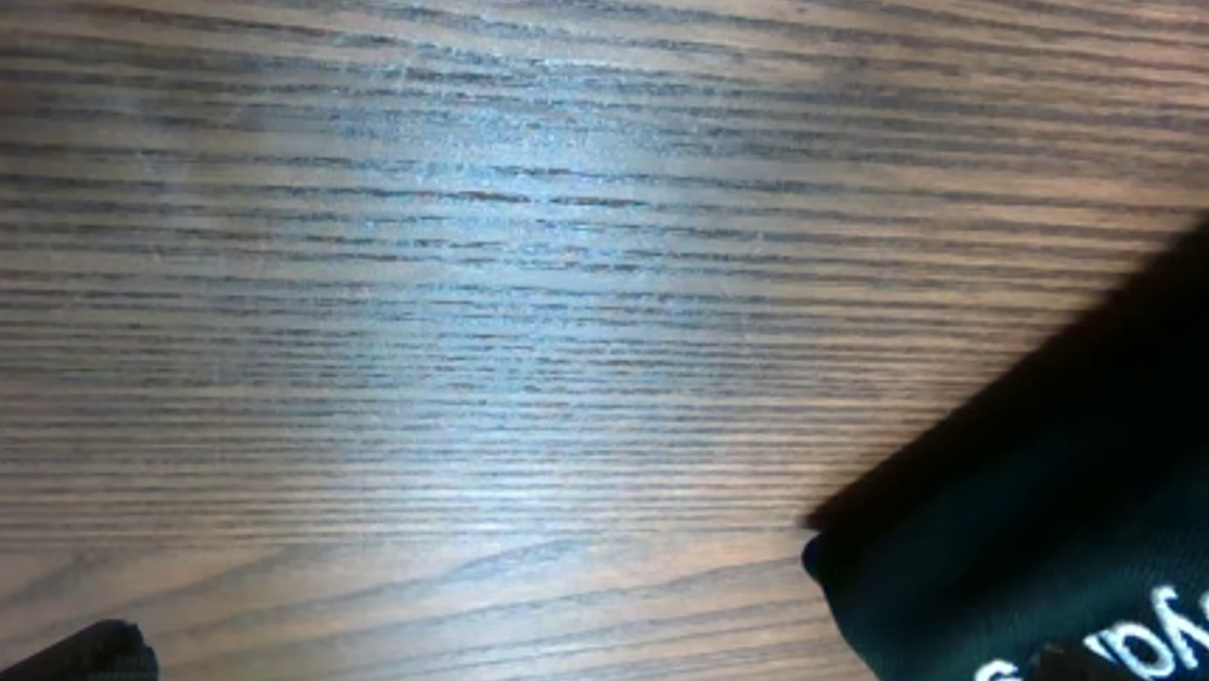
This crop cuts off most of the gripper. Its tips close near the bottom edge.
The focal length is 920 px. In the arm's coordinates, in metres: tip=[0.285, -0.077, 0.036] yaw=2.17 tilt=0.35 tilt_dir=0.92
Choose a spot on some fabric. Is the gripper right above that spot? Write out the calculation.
Fabric: at (1193, 502)
Going straight down, the gripper lands at: (550, 350)
Gap right in the image ≈ 0.087 m
Gap up in the image ≈ -0.014 m
Image right, in the arm's axes = (cos(yaw), sin(yaw)) = (cos(2.17), sin(2.17)) = (-0.564, 0.826)
Image up, in the arm's axes = (-sin(yaw), cos(yaw)) = (-0.826, -0.564)
Move = gap right × image right + gap up × image up = 0.087 × (-0.564, 0.826) + (-0.014) × (-0.826, -0.564) = (-0.038, 0.080) m
New position = tip + move = (0.285, -0.077) + (-0.038, 0.080) = (0.247, 0.003) m
Length of the move = √((-0.038)² + 0.080²) = 0.089 m
Lined up (within 0.02 m)? 0.089 ≥ 0.02, so no
